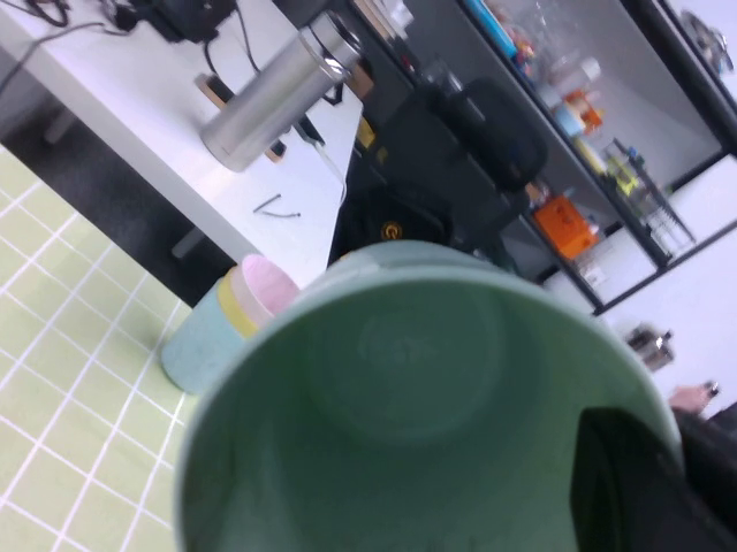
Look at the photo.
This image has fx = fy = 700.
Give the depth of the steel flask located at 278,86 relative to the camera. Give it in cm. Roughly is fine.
About 76 centimetres from the camera.

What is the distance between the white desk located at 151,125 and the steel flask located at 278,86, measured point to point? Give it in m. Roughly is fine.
Around 0.14 metres, point to point.

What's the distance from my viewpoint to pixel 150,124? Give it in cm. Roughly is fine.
It's about 72 centimetres away.

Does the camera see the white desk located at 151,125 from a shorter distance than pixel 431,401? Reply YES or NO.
NO.

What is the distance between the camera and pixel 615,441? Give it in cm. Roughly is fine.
Close to 10 centimetres.

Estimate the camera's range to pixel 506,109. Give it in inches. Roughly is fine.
The camera is 57 inches from pixel 506,109.

